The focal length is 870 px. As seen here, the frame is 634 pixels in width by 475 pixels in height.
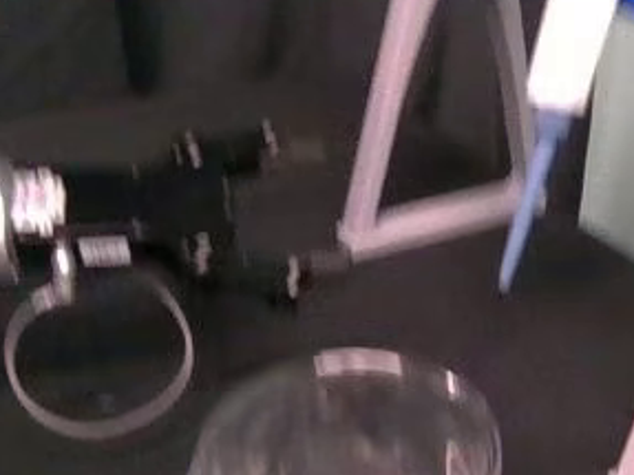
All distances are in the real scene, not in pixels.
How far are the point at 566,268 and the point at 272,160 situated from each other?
0.229 metres

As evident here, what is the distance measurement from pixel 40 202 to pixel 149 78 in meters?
0.473

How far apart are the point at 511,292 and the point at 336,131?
285mm

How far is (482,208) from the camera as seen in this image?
0.639 m

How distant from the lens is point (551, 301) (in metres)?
0.548

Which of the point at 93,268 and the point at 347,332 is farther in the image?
the point at 347,332

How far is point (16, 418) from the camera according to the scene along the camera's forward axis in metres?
0.475

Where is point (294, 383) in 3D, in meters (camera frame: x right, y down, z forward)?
(-0.007, 0.051, 0.305)

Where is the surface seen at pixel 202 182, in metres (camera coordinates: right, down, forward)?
(-0.054, -0.026, 0.442)

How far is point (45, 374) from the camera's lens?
50.2cm

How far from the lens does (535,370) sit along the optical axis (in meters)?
0.490

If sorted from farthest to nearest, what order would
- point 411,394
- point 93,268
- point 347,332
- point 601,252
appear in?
point 601,252 > point 347,332 > point 93,268 > point 411,394

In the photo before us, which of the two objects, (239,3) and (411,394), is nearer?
(411,394)

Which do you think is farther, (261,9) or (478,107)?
(478,107)

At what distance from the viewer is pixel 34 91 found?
32.39 inches

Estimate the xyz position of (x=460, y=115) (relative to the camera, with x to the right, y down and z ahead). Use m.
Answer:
(0.163, -0.137, 0.979)

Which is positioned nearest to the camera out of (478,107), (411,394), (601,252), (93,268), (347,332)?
(411,394)

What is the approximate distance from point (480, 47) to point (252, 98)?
0.860ft

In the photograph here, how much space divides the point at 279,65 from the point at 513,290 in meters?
0.436

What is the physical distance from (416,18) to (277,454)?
1.048ft

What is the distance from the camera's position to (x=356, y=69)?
921 mm

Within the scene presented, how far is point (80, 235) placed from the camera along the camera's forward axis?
16.34 inches

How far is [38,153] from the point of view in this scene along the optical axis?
2.513 ft
